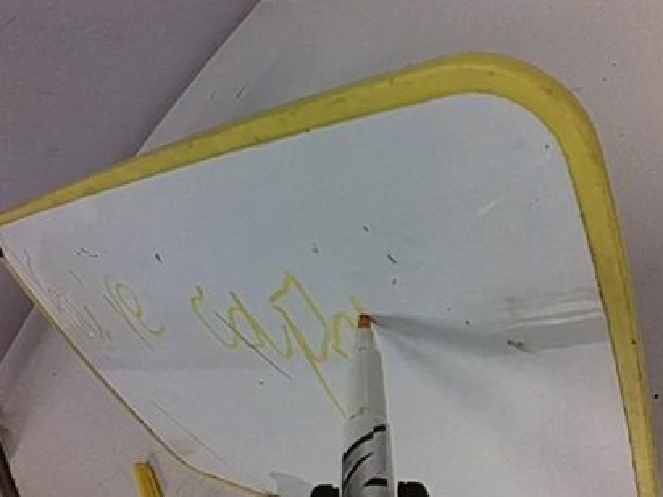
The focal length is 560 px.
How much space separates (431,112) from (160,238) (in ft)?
0.34

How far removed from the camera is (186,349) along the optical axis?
0.21m

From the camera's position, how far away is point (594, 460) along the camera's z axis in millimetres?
135

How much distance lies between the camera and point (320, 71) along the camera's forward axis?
0.57 metres

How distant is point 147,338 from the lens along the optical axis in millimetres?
226

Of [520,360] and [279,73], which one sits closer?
[520,360]

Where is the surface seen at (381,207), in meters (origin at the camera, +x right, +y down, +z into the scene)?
(0.010, -0.008, 0.112)

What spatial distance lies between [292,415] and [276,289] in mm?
74

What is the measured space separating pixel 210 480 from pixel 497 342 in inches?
11.87

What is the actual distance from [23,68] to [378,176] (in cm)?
69.4

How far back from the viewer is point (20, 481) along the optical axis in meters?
0.50

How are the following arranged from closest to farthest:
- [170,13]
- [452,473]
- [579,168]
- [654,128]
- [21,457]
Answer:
[579,168], [452,473], [654,128], [21,457], [170,13]

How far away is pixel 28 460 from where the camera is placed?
1.672ft

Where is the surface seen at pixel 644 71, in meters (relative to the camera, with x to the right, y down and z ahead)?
(0.217, -0.122, 0.330)

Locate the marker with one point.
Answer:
(363, 400)

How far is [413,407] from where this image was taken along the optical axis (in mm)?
158

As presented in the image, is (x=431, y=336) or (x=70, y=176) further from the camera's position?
(x=70, y=176)

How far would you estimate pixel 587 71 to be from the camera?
14.16 inches
